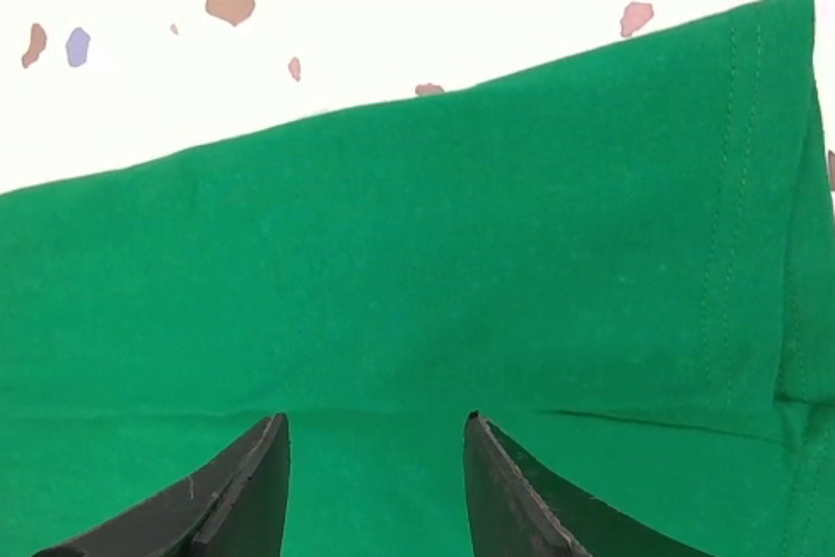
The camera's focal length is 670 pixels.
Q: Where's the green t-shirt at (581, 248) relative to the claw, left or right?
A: right
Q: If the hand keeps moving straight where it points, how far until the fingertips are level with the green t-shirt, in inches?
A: 3.2
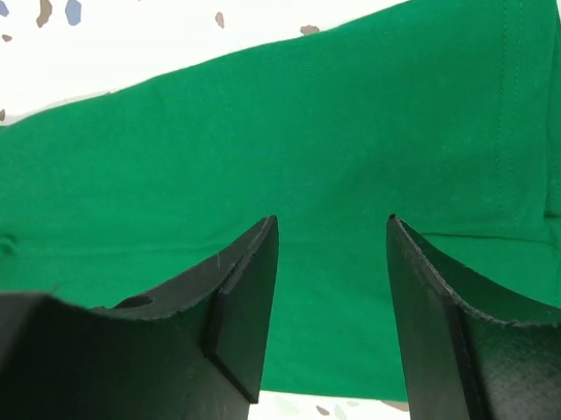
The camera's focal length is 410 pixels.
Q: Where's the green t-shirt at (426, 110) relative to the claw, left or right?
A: right
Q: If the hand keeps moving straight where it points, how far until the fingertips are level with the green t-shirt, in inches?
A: 2.7
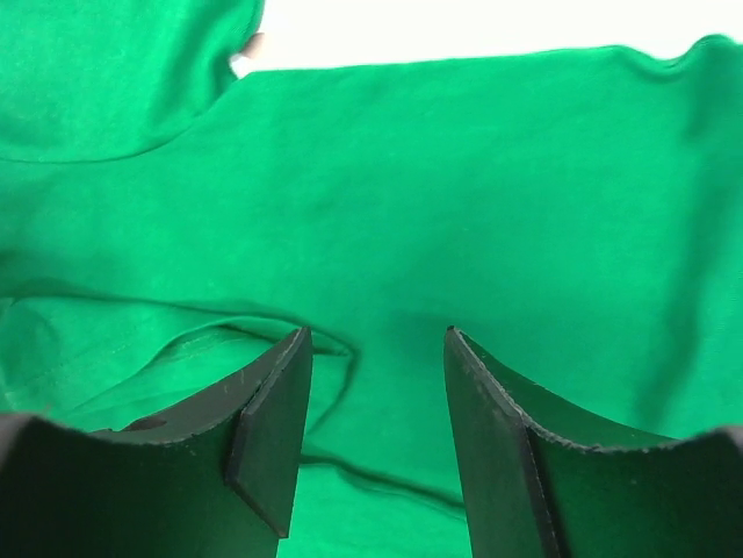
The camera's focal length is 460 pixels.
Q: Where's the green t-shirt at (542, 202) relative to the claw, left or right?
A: right
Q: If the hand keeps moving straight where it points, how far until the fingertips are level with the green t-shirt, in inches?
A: 1.9
